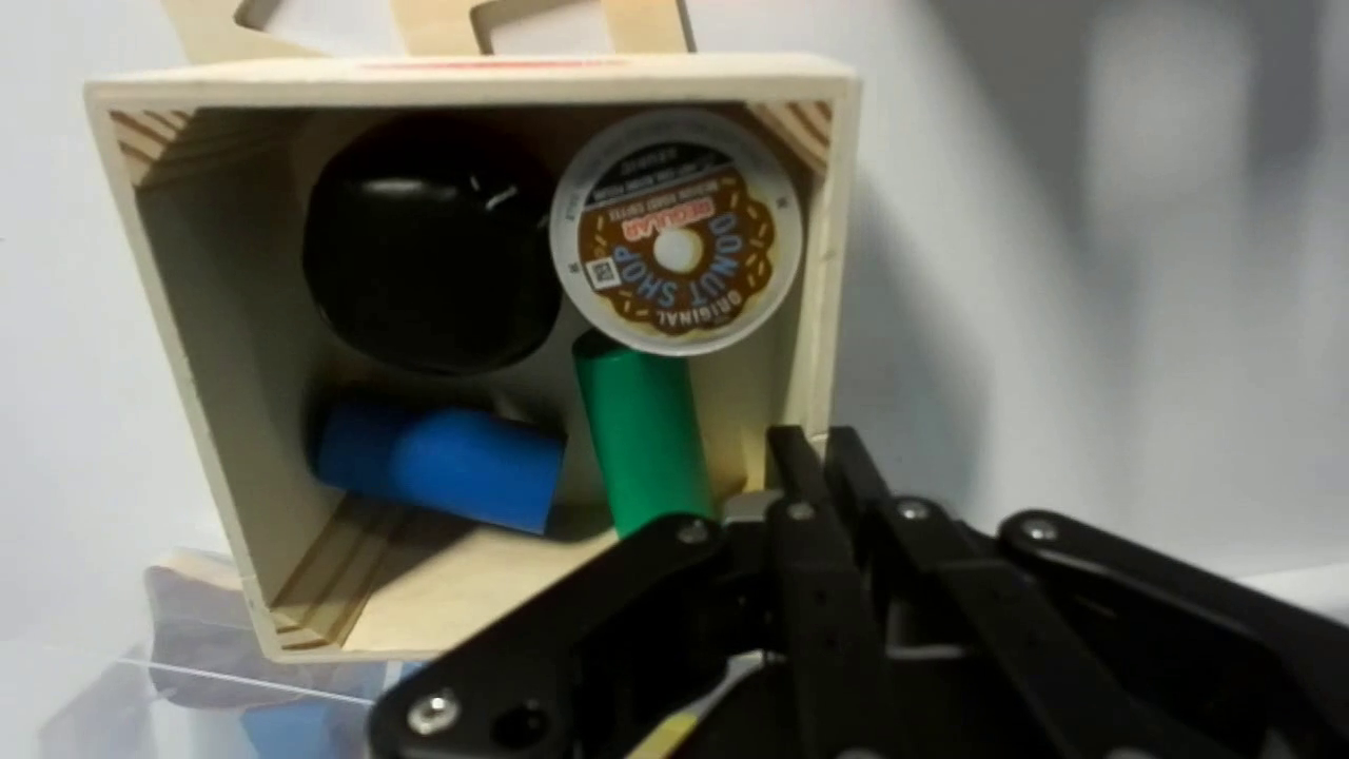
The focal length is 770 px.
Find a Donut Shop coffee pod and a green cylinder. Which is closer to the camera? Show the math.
Donut Shop coffee pod: at (677, 207), depth ≈ 14.9 cm
Green cylinder: at (634, 383), depth ≈ 19.0 cm
Comparison: 14.9 < 19.0
Answer: Donut Shop coffee pod
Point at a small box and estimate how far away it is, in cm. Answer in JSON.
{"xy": [376, 578], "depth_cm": 20.7}
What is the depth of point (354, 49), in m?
0.210
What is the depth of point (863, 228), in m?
0.228
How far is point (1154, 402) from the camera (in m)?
0.249
